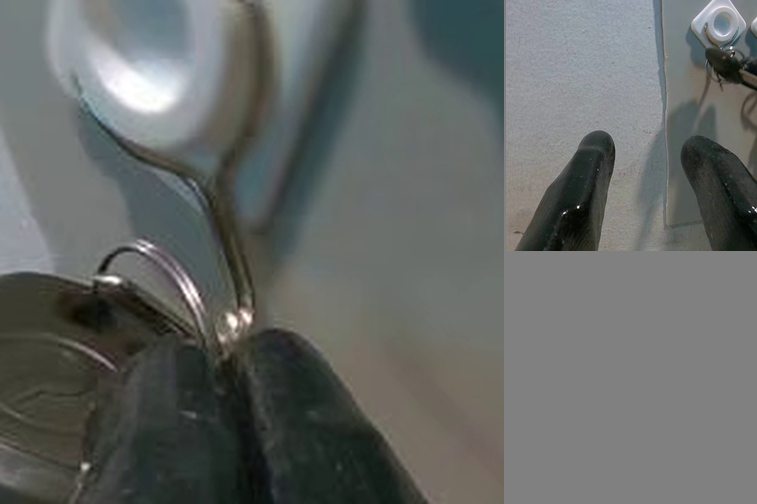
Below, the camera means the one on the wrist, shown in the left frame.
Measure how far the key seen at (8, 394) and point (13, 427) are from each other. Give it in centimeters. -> 0.4 cm
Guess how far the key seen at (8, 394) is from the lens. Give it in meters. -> 0.104 m
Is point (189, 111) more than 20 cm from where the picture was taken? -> no
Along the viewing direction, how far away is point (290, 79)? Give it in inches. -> 4.1 in
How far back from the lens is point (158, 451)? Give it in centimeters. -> 7.2 cm
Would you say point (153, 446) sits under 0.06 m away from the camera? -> no
